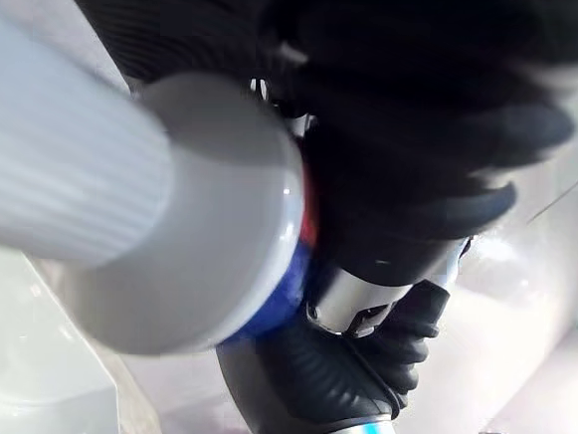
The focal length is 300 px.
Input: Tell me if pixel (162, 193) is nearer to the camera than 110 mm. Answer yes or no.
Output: yes
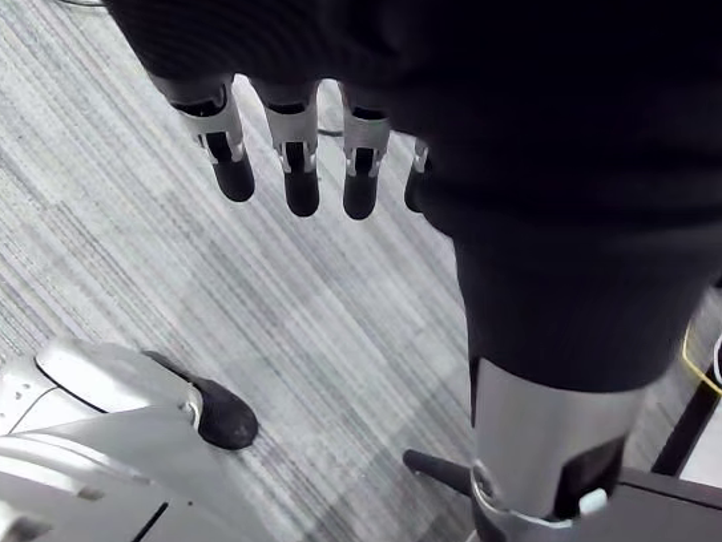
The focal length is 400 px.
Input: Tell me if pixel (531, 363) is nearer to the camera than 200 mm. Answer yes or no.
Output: yes
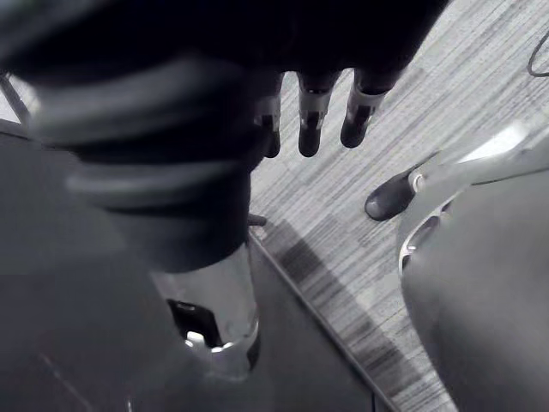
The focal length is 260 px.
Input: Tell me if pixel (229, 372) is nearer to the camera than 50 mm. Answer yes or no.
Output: no
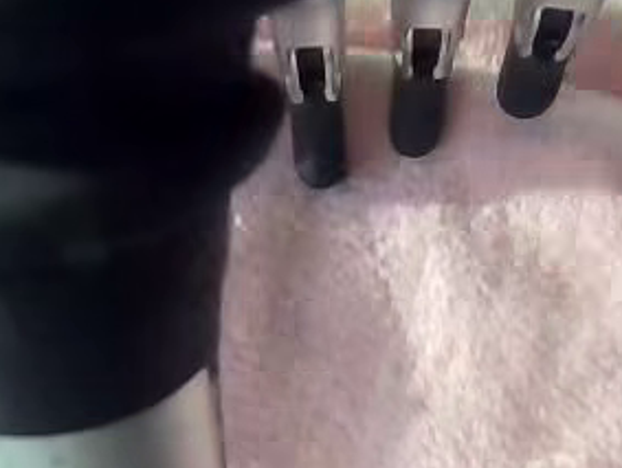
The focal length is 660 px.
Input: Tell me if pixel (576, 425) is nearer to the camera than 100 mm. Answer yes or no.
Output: no
